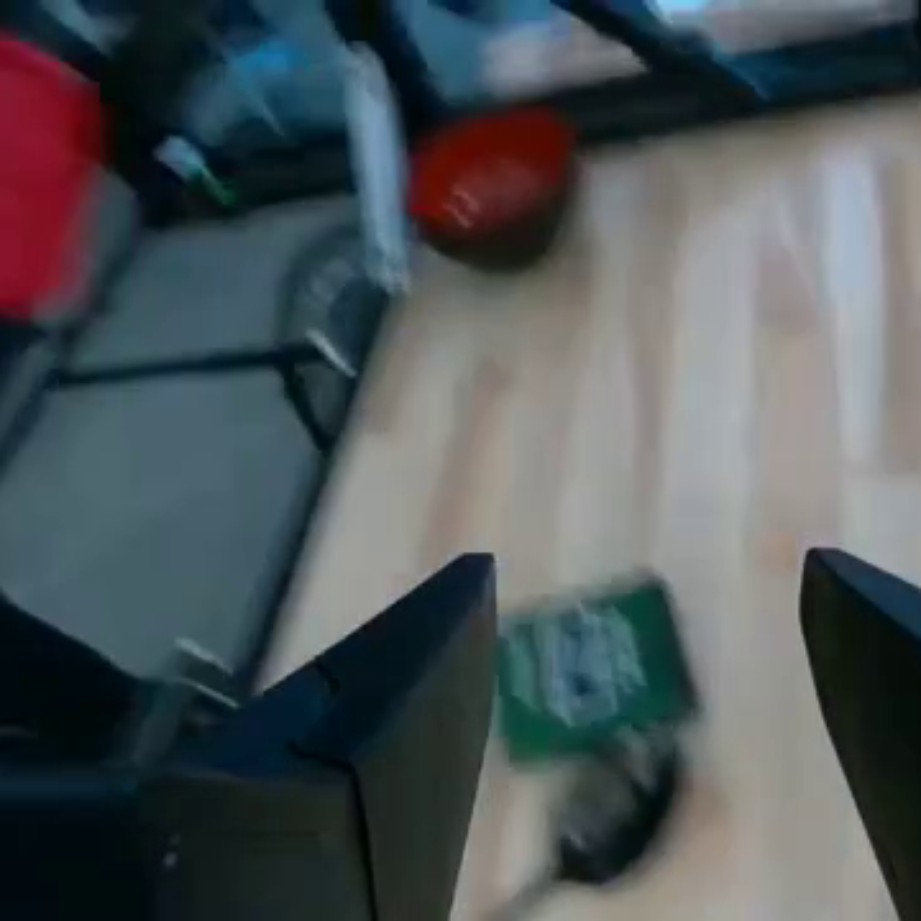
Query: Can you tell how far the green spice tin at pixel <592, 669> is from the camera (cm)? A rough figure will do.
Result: 33
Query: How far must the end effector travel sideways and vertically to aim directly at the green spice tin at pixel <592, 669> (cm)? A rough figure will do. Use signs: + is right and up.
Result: (-1, -14)
